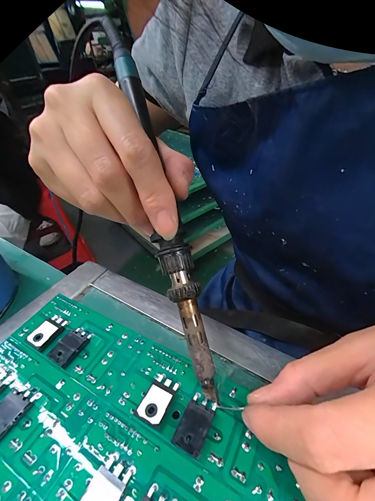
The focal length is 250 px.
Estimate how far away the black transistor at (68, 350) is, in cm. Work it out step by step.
Edge pixels: (80, 334), (55, 362)
True size parallel to the image plane ≈ 2.5 cm
Size in the image = √((80 − 55)² + (362 − 334)²) = 38 px
Depth = focal length × true size ÷ size in the image = 250 × 2.5 ÷ 38 = 16.4 cm
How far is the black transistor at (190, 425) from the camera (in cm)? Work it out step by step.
Edge pixels: (203, 404), (184, 450)
True size parallel to the image plane ≈ 2.6 cm
Size in the image = √((203 − 184)² + (450 − 404)²) = 50 px
Depth = focal length × true size ÷ size in the image = 250 × 2.6 ÷ 50 = 13.0 cm
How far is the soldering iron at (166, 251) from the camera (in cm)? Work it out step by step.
Edge pixels: (104, 16), (217, 403)
True size parallel to the image plane ≈ 23.2 cm
Size in the image = √((217 − 104)² + (403 − 16)²) = 403 px
Depth = focal length × true size ÷ size in the image = 250 × 23.2 ÷ 403 = 14.4 cm
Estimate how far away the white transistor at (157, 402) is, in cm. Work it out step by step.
Edge pixels: (168, 378), (146, 422)
True size parallel to the image plane ≈ 2.7 cm
Size in the image = √((168 − 146)² + (422 − 378)²) = 49 px
Depth = focal length × true size ÷ size in the image = 250 × 2.7 ÷ 49 = 13.8 cm
